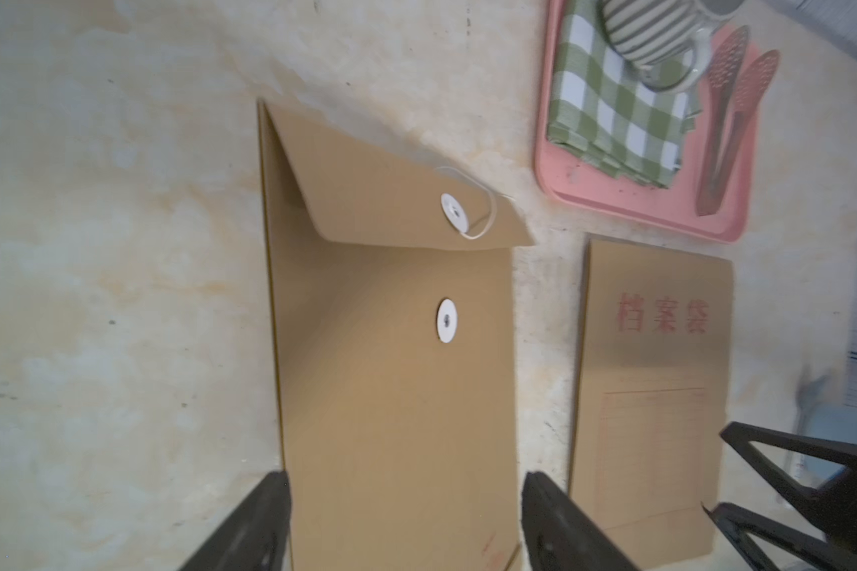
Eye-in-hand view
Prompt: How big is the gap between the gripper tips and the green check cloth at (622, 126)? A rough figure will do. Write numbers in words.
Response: thirty-seven centimetres

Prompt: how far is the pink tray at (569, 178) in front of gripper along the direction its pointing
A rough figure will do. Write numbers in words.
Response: twenty-six centimetres

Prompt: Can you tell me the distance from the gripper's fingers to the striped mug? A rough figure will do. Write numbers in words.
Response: thirty-six centimetres

